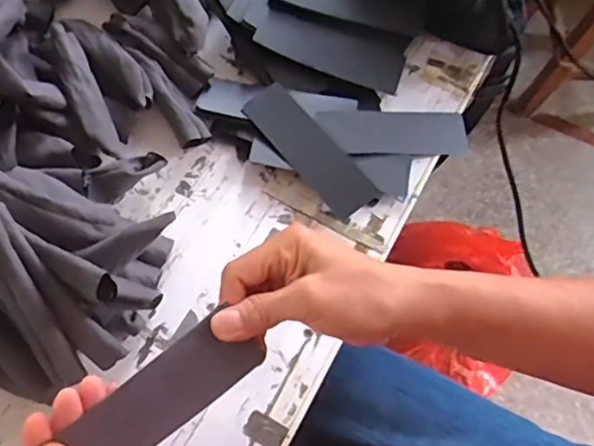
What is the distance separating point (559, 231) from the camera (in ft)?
4.875

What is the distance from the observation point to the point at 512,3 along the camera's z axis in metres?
0.623

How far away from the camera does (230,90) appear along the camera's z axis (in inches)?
22.94

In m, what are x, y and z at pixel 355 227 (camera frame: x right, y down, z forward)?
(0.050, 0.005, 0.558)

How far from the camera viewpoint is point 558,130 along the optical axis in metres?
1.554

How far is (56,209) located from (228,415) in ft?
0.712

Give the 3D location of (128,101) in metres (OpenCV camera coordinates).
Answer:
(-0.163, -0.116, 0.555)

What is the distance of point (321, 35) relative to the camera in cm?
59.9

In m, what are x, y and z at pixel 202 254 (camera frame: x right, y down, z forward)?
(-0.088, 0.029, 0.537)

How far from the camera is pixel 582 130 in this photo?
1.538 m

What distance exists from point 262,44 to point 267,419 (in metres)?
0.351

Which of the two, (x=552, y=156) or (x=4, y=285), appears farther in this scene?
(x=552, y=156)

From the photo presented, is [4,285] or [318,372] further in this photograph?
[318,372]

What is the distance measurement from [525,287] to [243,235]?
0.810 ft

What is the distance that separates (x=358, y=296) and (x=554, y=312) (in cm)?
12.2

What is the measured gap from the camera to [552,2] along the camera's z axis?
1538mm

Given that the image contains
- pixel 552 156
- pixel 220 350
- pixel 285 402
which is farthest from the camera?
pixel 552 156

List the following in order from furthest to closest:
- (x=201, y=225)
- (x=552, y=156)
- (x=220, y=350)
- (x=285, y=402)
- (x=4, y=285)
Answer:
1. (x=552, y=156)
2. (x=201, y=225)
3. (x=285, y=402)
4. (x=4, y=285)
5. (x=220, y=350)

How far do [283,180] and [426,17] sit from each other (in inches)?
9.01

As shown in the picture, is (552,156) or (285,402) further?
(552,156)

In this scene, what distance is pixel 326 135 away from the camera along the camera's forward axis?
0.569m

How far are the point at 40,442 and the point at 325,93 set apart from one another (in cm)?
42.2

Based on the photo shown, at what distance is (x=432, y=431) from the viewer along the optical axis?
0.552m
